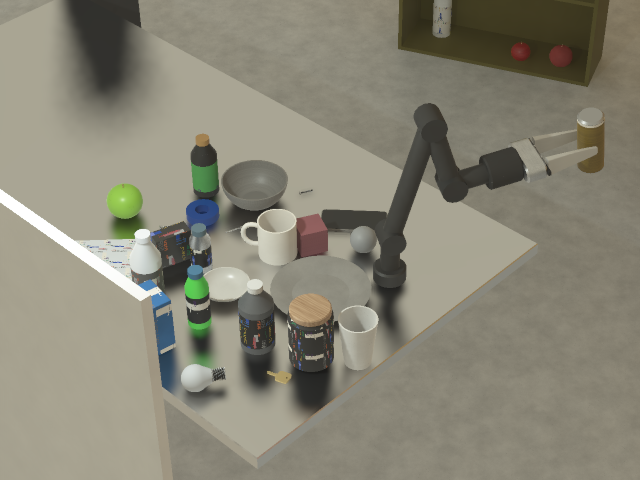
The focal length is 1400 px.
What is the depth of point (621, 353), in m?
3.643
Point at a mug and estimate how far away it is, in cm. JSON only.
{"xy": [274, 236], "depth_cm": 287.2}
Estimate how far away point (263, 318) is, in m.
2.660
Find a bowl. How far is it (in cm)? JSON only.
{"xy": [226, 283], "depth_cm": 287.3}
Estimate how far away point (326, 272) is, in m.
2.893
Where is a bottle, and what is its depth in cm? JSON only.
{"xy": [256, 319], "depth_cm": 265.7}
